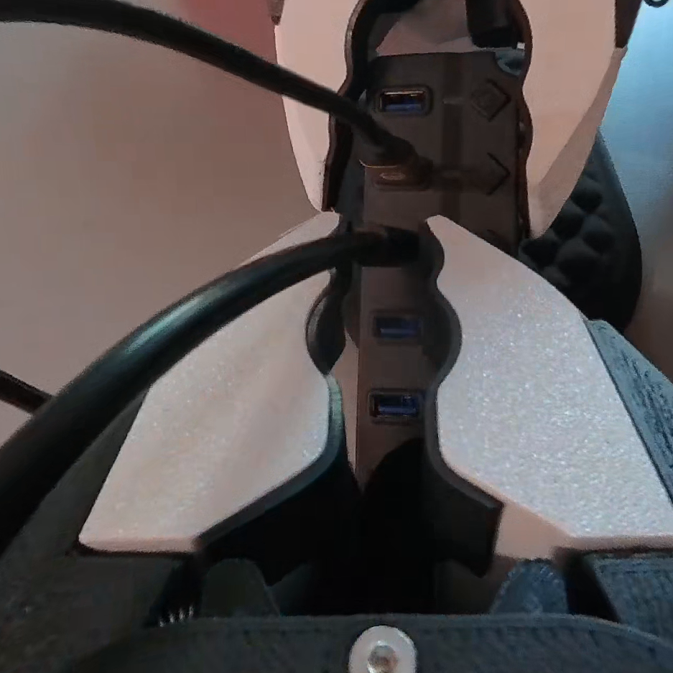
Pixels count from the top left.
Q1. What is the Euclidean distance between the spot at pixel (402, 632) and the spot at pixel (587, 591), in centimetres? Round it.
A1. 2 cm

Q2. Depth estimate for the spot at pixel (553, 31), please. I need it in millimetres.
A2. 136 mm

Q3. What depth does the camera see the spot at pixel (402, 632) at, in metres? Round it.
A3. 0.06 m

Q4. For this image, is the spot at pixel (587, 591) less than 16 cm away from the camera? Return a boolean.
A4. true

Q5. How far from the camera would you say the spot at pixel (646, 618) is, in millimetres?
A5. 57 mm

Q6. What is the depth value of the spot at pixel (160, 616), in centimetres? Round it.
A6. 6 cm

